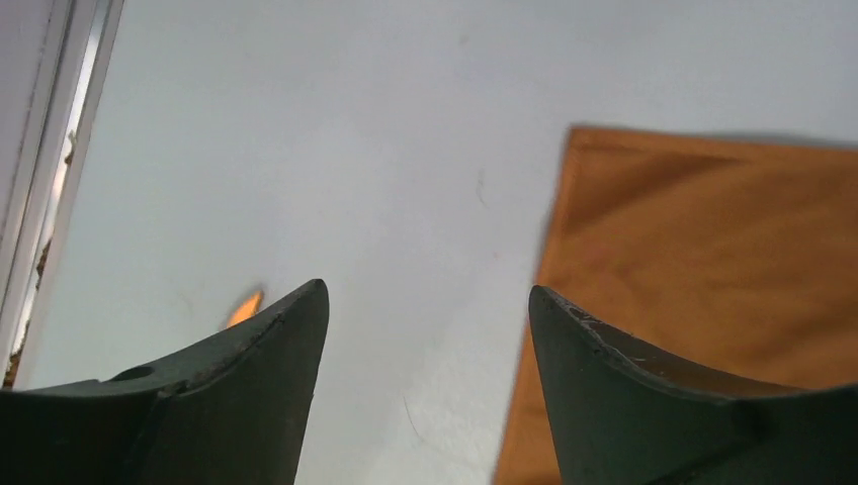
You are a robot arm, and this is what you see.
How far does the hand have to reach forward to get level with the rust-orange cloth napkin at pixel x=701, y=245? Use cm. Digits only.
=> 6.4
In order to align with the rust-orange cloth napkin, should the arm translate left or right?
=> right
